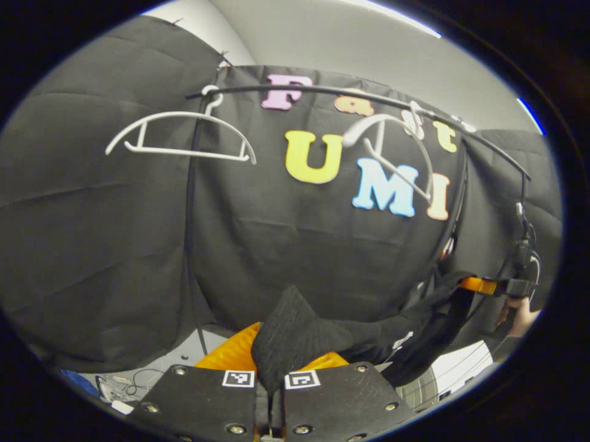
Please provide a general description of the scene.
Two pale clothes hangers hang from a dark rail in front of black fabric decorated with colourful letters. In the foreground, a black two-jaw gripper with orange parts is positioned next to dark cloth. A person's hand is partly visible at the right.

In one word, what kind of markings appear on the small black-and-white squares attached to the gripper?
Fiducial

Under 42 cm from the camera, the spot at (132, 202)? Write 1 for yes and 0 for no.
0

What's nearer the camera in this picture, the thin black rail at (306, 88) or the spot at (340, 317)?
the thin black rail at (306, 88)

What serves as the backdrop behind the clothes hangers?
The backdrop consists of black fabric sheets.

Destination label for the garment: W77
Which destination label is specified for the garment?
The destination label specified for the garment is W77.

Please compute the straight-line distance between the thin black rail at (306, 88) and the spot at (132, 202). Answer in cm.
approximately 83.7 cm

